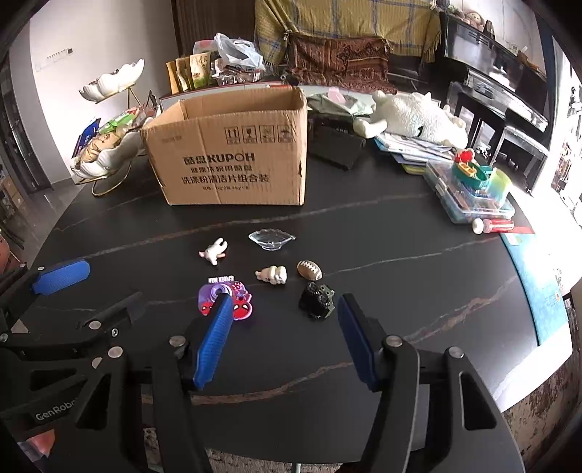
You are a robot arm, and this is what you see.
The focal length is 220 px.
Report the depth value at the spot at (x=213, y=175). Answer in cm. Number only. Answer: 30.4
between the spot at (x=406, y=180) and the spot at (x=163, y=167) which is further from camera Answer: spot at (x=406, y=180)
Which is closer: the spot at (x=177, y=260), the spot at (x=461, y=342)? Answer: spot at (x=461, y=342)
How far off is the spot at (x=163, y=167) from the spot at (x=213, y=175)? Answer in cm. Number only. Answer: 8.5
